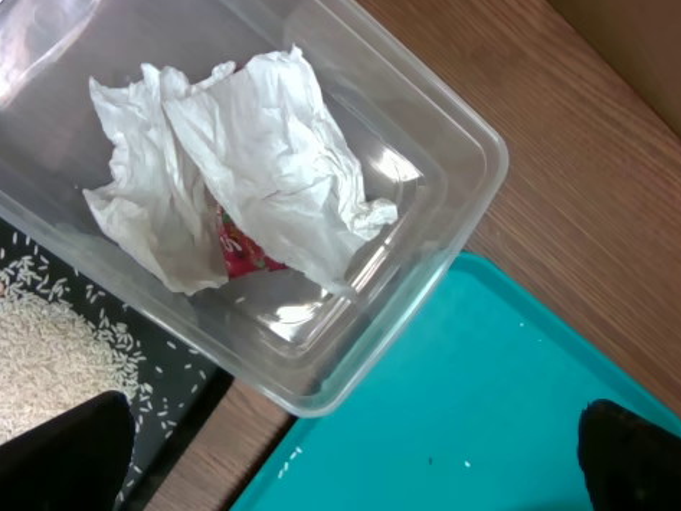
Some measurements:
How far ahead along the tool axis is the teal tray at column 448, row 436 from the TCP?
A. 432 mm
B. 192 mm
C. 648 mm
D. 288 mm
B

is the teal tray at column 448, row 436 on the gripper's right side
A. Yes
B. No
A

